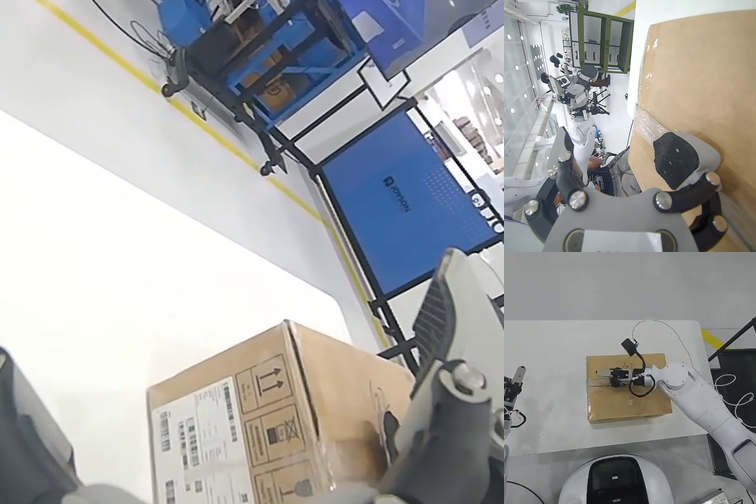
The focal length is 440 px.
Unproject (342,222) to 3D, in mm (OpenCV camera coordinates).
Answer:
(811, -266, 3961)

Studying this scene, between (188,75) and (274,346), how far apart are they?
7.826 feet

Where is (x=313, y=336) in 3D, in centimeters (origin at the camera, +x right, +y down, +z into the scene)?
(5.1, 7.0, 37.1)

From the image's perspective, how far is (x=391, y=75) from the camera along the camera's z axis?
289.5 centimetres

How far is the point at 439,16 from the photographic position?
8.628 feet

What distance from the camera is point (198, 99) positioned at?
288.9 centimetres

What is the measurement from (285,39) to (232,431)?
3.047 metres

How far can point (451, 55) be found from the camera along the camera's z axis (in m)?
3.499

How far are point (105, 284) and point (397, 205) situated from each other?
11.635 feet

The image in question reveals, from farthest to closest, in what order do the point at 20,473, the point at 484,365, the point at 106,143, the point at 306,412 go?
1. the point at 106,143
2. the point at 306,412
3. the point at 484,365
4. the point at 20,473

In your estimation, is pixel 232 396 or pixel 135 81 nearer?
pixel 232 396

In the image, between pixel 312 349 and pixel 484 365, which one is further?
pixel 312 349

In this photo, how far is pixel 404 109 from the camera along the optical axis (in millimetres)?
3896

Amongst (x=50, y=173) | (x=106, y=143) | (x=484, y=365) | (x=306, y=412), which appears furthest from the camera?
(x=106, y=143)

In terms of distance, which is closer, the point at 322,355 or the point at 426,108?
the point at 322,355

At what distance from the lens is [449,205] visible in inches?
134.50

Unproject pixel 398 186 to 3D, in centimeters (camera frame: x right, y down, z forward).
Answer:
(123.7, -55.2, 373.1)

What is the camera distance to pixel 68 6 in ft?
6.755

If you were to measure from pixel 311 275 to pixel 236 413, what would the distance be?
8.391ft

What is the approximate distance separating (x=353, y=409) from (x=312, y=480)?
93mm

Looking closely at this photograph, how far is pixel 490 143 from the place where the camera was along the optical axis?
17.242 ft

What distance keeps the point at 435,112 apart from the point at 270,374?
422.5 centimetres

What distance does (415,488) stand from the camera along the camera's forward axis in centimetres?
6.9
